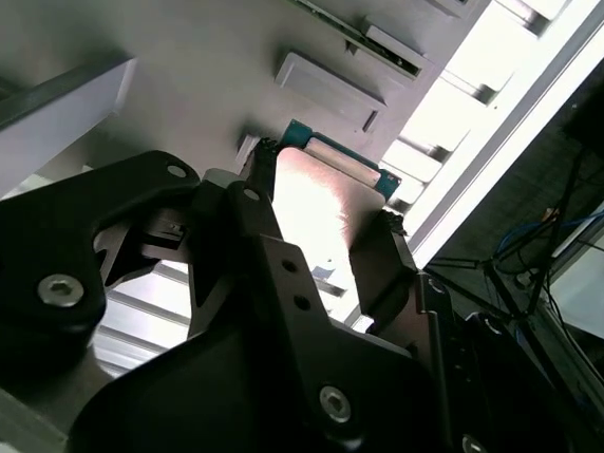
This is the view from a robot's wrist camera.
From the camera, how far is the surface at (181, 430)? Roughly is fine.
I'd say 56 millimeters.
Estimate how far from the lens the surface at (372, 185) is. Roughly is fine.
Looks like 146 millimeters.
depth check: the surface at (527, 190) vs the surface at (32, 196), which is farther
That would be the surface at (527, 190).
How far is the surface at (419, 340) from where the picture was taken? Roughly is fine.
I'd estimate 96 millimeters.
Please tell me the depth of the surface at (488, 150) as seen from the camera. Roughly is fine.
Roughly 248 millimeters.
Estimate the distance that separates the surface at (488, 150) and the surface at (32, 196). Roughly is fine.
My estimate is 237 millimeters.
